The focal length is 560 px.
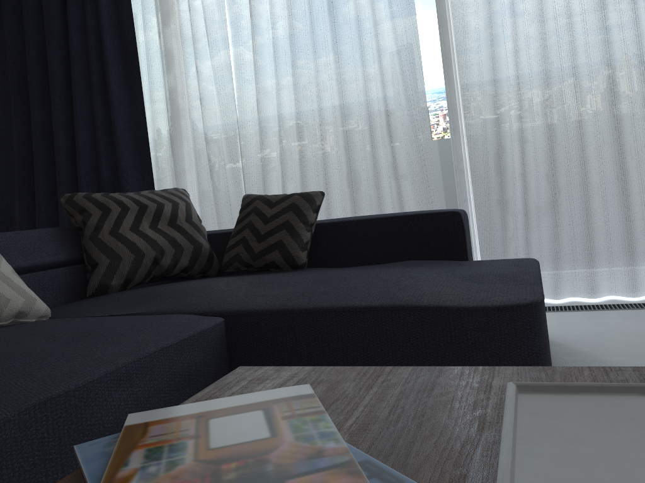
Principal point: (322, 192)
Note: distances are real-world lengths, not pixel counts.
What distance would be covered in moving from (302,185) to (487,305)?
6.02 feet

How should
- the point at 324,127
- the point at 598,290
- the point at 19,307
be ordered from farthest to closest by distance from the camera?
the point at 324,127, the point at 598,290, the point at 19,307

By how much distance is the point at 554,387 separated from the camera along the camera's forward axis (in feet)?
2.00

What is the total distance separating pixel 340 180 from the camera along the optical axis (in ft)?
10.2

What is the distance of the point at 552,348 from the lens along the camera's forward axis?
1.92 meters

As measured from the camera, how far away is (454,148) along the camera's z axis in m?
2.92

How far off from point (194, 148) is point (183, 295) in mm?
1662

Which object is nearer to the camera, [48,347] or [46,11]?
[48,347]

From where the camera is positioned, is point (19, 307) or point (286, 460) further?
point (19, 307)

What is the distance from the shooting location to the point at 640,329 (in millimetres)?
2029

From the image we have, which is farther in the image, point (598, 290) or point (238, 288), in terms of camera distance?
point (598, 290)

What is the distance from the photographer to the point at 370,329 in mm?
1465

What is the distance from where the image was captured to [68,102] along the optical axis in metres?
3.64

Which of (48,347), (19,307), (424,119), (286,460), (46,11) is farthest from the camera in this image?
(46,11)

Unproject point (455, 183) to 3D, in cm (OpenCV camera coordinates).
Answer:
(70, -5, 295)

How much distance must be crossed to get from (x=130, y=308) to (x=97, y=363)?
0.72m

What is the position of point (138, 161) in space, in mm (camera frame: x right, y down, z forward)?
(-1142, -187, 3460)

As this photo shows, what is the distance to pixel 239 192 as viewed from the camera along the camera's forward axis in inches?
129

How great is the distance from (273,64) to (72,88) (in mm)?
1350

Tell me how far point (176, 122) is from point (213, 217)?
0.63 meters

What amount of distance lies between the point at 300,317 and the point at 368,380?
0.82 meters

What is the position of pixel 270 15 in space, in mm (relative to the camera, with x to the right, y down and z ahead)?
(-297, -1012, 3185)

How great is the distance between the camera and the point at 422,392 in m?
0.66
